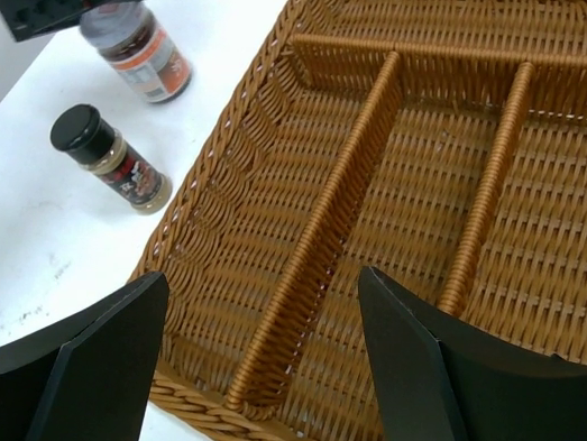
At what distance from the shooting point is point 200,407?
0.774ft

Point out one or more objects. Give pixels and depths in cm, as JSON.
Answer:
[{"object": "small bottle", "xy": [109, 159], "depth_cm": 32.8}, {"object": "wicker tray", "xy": [443, 150], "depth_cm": 31.7}]

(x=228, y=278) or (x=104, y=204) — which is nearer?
(x=228, y=278)

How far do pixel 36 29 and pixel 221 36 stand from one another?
7.80 inches

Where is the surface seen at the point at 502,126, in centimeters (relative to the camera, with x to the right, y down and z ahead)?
(11.8, -5.4, 25.4)

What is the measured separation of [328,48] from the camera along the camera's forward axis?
0.332 metres

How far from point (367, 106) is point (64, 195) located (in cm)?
32.1

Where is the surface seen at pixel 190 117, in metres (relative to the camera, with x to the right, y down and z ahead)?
(-0.102, -0.102, 0.431)

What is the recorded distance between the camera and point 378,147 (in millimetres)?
321

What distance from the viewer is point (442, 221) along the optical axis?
11.55 inches

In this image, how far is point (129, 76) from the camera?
0.415 m

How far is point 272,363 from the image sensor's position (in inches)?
10.12

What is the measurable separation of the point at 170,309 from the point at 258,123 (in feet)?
0.513

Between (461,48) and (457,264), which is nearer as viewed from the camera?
(457,264)

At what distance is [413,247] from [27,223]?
1.244ft

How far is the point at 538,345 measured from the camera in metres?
0.243

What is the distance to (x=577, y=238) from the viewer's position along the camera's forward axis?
0.265 m

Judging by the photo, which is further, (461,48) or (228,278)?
(228,278)
